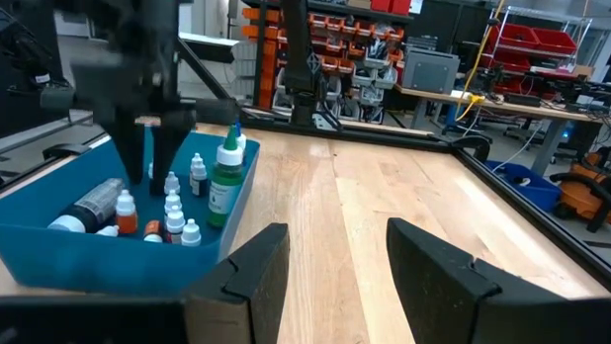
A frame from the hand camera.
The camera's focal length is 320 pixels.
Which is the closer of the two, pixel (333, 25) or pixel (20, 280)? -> pixel (20, 280)
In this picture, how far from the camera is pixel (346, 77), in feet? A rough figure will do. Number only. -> 8
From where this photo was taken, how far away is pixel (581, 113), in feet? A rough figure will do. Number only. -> 8
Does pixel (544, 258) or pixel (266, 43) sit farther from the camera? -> pixel (266, 43)
